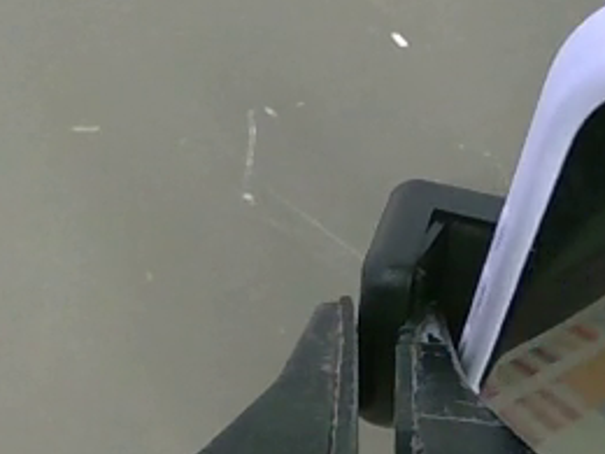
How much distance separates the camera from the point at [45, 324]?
14.2 inches
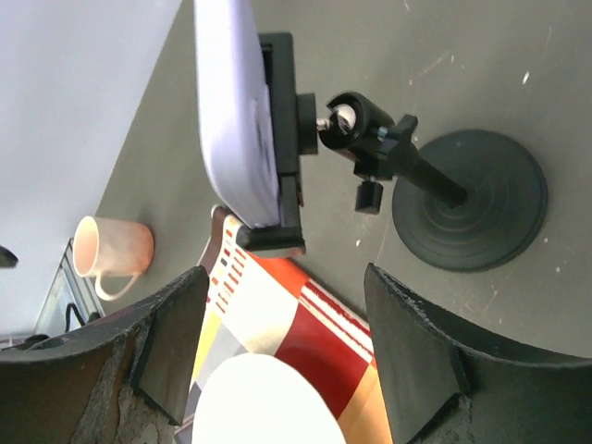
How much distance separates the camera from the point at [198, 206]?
20.0 inches
